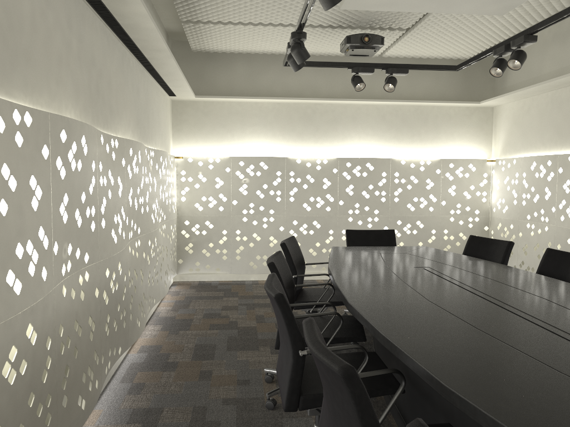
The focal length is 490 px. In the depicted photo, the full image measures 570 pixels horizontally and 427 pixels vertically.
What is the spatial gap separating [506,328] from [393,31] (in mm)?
3386

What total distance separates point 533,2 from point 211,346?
3.44m

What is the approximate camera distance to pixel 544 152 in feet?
15.8

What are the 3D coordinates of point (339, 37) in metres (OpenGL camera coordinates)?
(0.51, 1.65, -4.63)

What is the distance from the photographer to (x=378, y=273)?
2719mm

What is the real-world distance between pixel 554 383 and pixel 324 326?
146 centimetres

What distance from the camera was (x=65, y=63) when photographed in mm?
2137

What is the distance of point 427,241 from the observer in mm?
5671

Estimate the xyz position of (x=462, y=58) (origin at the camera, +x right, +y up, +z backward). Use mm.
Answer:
(1938, 1695, -5397)

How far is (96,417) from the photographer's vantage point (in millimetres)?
2414

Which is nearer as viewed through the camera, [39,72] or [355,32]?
[39,72]

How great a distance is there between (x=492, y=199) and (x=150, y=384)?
4524mm

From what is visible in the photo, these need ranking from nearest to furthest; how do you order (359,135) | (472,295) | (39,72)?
(39,72)
(472,295)
(359,135)

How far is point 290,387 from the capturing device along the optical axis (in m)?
1.82

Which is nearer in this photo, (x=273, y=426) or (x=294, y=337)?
(x=294, y=337)

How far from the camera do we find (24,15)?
1734mm

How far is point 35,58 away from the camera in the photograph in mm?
1824

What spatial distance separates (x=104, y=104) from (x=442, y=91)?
4159 mm

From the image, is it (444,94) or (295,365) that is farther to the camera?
(444,94)

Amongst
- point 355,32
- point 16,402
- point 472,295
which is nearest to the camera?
point 16,402

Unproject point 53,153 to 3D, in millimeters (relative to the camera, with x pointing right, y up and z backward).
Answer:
(-862, 225, -1839)

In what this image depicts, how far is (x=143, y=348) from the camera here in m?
3.39

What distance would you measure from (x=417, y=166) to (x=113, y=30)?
3766mm
